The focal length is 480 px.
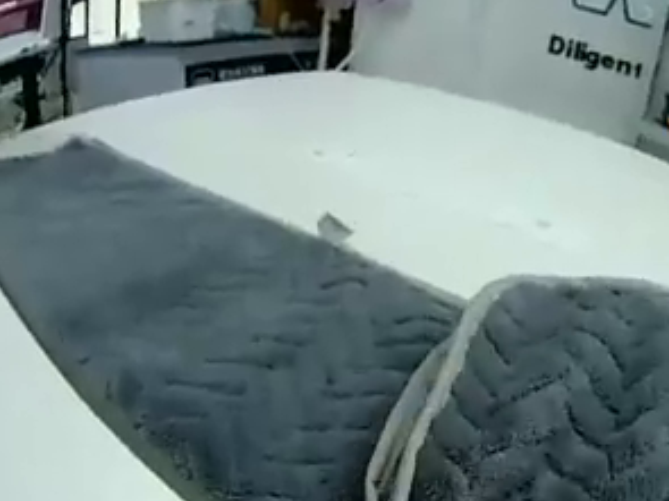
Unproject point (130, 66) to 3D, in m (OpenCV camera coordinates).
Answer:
(-1.122, -1.033, 2.333)

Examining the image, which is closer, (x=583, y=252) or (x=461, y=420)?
(x=461, y=420)

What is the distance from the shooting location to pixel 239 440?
0.163 metres

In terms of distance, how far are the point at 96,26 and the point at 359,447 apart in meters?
6.800

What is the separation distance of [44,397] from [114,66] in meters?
2.760

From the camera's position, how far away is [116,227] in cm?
30.7

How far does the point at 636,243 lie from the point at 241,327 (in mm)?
353

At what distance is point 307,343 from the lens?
0.212 metres

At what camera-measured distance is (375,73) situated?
2.778m

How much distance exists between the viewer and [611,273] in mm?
317

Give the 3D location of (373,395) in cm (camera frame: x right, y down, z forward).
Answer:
(1.5, 5.8, 18.5)

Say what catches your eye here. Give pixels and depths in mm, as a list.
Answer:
- towel (218, 334): 217 mm

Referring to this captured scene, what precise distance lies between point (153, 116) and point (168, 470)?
2.037ft

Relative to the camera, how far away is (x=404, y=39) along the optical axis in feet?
8.542

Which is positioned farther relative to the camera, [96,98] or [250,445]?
[96,98]

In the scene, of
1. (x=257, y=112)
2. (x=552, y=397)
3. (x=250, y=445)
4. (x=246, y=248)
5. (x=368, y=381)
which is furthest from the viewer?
(x=257, y=112)

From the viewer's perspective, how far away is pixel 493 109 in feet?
2.944

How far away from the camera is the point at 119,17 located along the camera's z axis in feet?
16.754
